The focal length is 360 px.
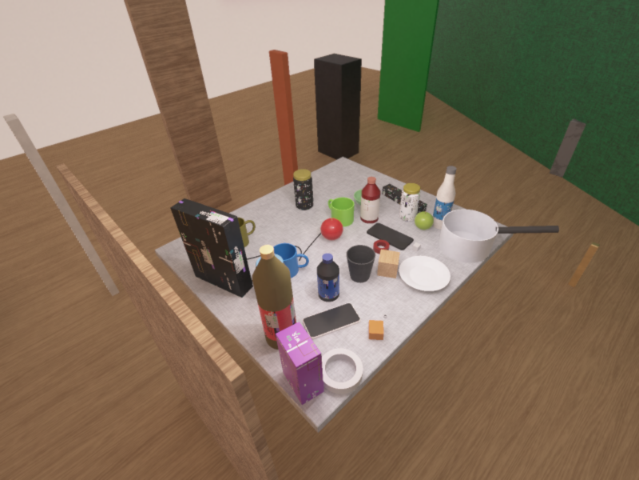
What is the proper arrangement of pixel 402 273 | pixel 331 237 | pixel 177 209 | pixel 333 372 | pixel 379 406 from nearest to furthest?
pixel 333 372
pixel 177 209
pixel 402 273
pixel 331 237
pixel 379 406

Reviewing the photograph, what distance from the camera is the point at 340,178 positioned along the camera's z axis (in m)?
1.611

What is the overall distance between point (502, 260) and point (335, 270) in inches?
71.06

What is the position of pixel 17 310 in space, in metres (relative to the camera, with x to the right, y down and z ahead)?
(-1.858, 0.435, 2.203)

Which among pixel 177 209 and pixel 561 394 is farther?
pixel 561 394

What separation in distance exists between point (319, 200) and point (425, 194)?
0.442 meters

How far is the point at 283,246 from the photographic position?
1.155 metres

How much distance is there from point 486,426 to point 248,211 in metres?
1.391

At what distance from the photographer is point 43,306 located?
222.5cm

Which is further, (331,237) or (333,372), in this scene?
(331,237)

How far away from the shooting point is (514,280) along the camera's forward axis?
87.80 inches

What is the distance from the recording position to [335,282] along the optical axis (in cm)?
101.5

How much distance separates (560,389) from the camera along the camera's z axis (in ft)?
5.536

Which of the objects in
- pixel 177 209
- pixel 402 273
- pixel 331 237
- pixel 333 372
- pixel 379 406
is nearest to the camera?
pixel 333 372

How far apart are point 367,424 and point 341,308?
0.863 meters

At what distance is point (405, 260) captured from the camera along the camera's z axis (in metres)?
1.157

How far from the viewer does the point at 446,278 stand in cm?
109.5

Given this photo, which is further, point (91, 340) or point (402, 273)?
point (91, 340)

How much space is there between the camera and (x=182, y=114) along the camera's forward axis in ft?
8.029

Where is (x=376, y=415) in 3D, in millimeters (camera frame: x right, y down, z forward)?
(260, 798, 1628)

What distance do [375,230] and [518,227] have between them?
45.6cm

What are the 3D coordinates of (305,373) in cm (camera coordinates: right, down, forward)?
(-2.9, 28.0, 75.4)

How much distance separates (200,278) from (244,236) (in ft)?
0.677
